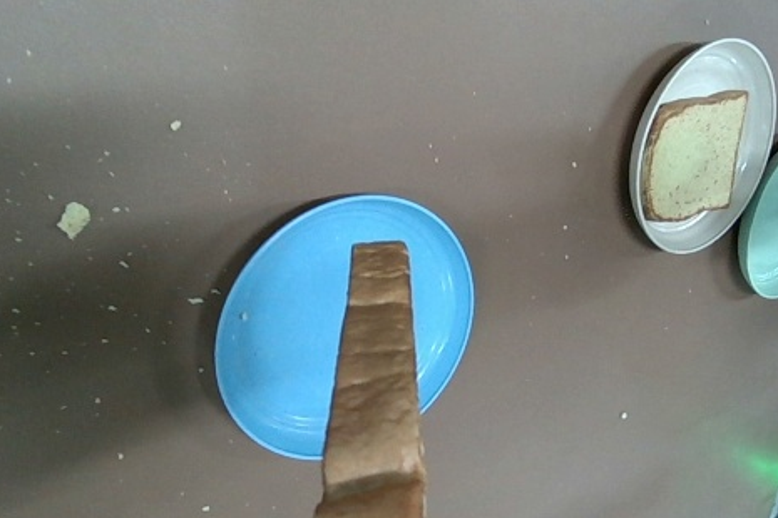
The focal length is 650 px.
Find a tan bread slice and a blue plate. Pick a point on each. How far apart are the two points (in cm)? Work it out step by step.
Tan bread slice: at (695, 134), depth ≈ 58.1 cm
Blue plate: at (281, 316), depth ≈ 43.4 cm
Gap in the image plane ≈ 37.5 cm
Depth gap = 58.1 − 43.4 = 14.7 cm
Distance = √(gap in the image plane² + depth gap²) = √(37.5² + 14.7²) = 40.3 cm
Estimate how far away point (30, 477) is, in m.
0.39
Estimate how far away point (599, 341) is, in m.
0.65
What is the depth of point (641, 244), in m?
0.63
